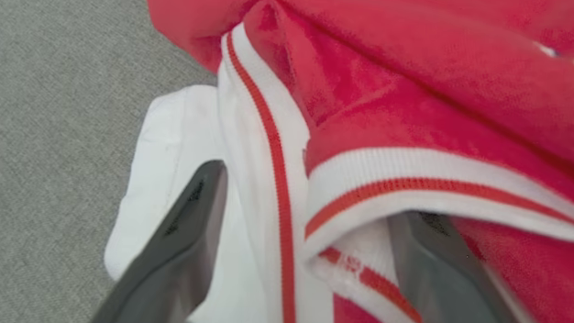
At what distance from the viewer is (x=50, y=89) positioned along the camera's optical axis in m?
0.202

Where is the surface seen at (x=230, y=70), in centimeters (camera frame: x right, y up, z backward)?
(-1.7, 2.8, -13.6)

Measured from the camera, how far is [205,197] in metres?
0.097

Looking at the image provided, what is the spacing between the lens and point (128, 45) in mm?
202

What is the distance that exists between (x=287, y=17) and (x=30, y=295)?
13.3 cm

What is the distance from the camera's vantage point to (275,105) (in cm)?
12.5

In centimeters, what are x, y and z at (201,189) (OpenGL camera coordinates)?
(-1.8, -0.6, -9.9)

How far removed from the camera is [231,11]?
0.465ft

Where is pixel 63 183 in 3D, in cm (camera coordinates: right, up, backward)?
(-8.7, -0.8, -18.0)

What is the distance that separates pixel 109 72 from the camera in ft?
0.646

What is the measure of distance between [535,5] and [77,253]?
180 millimetres

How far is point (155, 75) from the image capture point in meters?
0.190

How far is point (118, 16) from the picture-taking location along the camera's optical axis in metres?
0.211

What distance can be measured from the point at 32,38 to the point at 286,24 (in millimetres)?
159

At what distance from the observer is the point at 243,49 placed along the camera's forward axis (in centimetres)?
13.6
